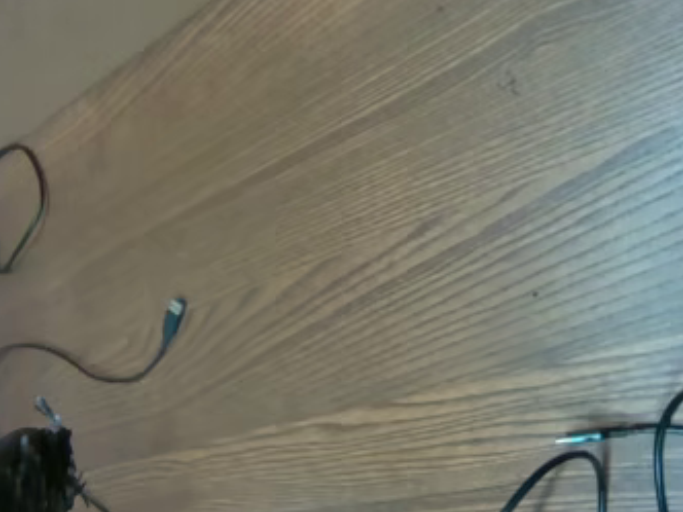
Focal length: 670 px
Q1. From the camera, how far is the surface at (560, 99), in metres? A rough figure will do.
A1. Its depth is about 0.42 m.

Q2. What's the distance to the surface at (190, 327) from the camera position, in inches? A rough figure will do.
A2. Maybe 25 in.

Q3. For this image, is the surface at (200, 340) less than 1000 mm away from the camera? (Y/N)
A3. Y

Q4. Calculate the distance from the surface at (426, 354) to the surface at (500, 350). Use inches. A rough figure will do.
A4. 2 in

